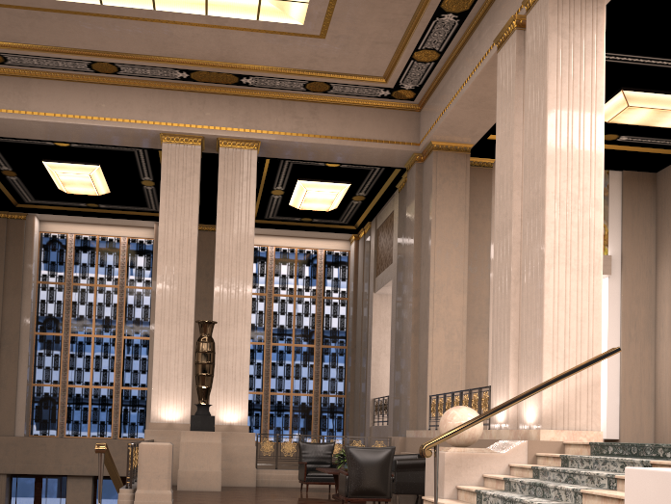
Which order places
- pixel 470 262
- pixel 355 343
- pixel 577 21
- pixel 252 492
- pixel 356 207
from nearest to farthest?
pixel 577 21 < pixel 252 492 < pixel 470 262 < pixel 356 207 < pixel 355 343

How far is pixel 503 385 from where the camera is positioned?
10.7 meters

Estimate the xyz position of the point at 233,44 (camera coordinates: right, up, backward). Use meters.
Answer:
(-1.68, 3.35, -14.64)

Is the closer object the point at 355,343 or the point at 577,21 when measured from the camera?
the point at 577,21

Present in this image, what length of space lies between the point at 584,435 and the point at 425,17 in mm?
6989

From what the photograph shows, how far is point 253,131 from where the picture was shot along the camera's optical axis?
1607cm

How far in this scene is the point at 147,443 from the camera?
9733 mm

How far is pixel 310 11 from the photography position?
13484mm

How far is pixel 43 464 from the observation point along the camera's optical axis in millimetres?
20359

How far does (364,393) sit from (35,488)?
8629mm

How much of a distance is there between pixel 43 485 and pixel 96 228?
22.3ft

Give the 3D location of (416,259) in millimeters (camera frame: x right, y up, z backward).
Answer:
(1527, -157, -16225)

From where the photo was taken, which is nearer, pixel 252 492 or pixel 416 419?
pixel 252 492

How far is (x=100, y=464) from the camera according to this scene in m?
9.62

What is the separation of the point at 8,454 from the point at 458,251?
40.5ft

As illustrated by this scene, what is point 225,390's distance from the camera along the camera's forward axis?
15176 millimetres

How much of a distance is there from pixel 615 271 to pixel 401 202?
457cm

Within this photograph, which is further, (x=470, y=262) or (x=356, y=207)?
(x=356, y=207)

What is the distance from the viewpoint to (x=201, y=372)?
13805 millimetres

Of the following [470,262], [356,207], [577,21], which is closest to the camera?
[577,21]

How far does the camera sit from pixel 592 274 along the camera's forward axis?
384 inches

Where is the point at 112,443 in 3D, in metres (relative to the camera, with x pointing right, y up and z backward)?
(-5.60, -4.75, -20.72)

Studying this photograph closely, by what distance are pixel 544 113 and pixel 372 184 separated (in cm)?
919
